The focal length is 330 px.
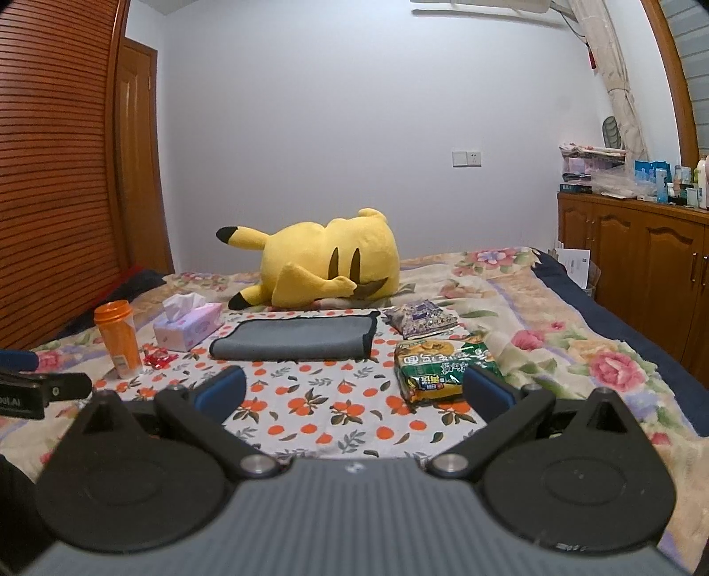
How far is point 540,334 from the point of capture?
23.57 inches

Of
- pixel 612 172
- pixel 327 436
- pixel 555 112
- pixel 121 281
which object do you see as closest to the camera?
pixel 327 436

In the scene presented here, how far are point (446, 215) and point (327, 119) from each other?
0.91 meters

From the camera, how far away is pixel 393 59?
5.250ft

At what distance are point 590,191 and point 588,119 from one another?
65.1cm

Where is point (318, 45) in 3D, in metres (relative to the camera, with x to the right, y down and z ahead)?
(-0.230, -1.521, 1.605)

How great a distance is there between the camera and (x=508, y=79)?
5.080ft

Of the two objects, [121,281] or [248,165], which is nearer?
[121,281]

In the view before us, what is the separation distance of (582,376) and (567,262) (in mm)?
1389

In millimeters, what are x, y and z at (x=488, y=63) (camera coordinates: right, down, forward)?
(809, -1397, 1532)

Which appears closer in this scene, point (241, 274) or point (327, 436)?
point (327, 436)

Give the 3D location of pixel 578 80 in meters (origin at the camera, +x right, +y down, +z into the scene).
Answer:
(1.466, -1.387, 1.447)

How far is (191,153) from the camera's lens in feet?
6.15

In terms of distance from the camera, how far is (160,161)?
1.91m

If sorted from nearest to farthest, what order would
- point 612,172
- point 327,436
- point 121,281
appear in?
point 327,436 < point 121,281 < point 612,172

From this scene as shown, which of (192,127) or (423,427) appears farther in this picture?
(192,127)

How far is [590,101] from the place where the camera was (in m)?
1.48

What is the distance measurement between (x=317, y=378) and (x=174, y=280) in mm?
924

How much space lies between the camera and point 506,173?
5.672ft

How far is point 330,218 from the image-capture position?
1931 mm

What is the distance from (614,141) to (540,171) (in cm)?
59.5

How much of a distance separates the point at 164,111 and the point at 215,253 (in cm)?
114.4

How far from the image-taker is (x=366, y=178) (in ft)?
6.04
